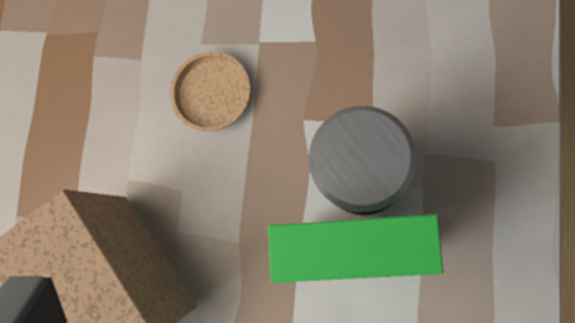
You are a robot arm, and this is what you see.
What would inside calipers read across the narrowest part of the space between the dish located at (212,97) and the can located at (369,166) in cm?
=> 8 cm
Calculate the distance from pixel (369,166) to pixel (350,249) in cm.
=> 6 cm
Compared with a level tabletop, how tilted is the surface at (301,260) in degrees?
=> 0 degrees
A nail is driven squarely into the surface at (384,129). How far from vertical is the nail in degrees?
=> 0 degrees
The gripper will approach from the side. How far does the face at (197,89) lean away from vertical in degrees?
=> 90 degrees
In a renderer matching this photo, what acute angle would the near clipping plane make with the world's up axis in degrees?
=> 78 degrees
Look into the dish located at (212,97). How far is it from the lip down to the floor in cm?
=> 1 cm
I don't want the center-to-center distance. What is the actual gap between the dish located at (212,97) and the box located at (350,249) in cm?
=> 11 cm
